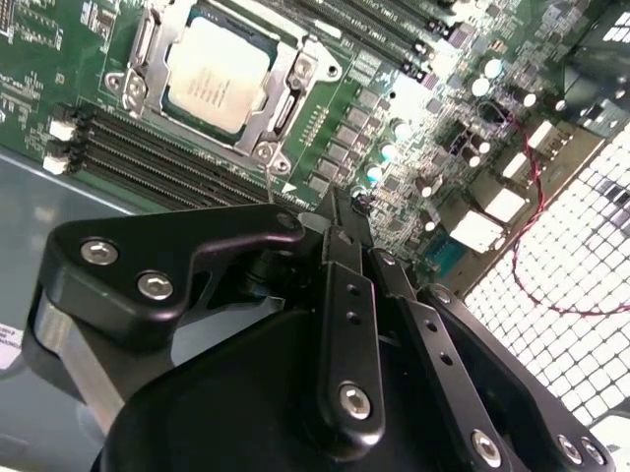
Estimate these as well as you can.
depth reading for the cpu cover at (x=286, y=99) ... 19.1 cm
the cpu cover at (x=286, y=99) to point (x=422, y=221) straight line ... 10.1 cm
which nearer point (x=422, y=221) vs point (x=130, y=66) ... point (x=130, y=66)
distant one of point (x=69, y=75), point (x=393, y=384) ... point (x=69, y=75)
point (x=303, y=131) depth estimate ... 20.4 cm
